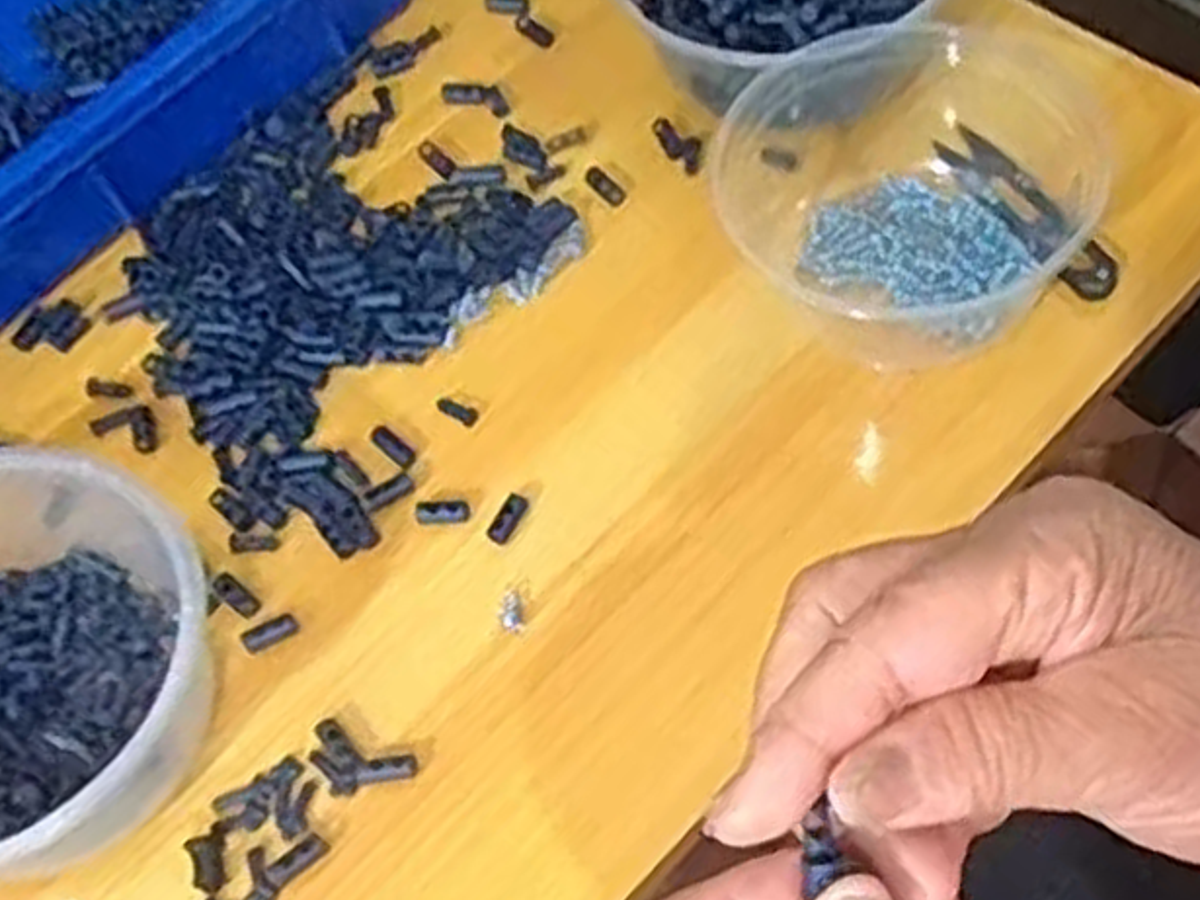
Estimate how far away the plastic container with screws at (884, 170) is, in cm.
51.2
